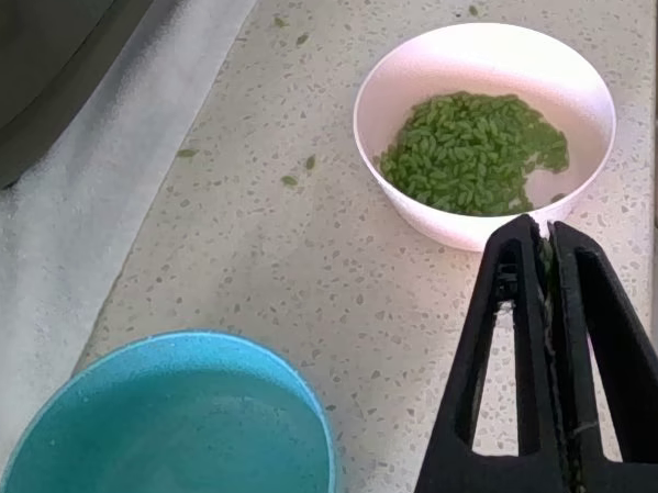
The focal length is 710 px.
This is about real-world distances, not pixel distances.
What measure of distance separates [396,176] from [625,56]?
0.465ft

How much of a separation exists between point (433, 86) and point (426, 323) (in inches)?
4.55

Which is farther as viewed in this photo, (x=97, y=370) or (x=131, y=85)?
(x=131, y=85)

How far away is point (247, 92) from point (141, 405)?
0.173m

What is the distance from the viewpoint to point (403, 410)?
283 mm

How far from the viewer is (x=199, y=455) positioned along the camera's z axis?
0.946ft

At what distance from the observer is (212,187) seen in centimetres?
36.0

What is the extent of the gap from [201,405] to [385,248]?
10.3 centimetres

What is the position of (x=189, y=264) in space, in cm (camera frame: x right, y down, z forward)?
(-6.0, 0.8, 34.0)

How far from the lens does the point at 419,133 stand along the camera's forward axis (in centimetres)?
33.4

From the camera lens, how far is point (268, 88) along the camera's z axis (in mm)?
387

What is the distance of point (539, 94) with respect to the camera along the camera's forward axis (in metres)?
0.329

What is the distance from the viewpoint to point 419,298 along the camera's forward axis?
312 mm

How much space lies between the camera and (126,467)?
0.291 metres

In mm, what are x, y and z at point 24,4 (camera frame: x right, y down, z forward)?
(-102, -83, 274)

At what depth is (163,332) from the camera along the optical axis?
32.5 centimetres

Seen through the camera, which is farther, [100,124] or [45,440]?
[100,124]

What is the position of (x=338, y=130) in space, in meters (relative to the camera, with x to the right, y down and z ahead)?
(0.007, -0.058, 0.365)

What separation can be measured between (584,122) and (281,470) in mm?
200

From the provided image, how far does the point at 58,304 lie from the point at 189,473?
4.01 inches
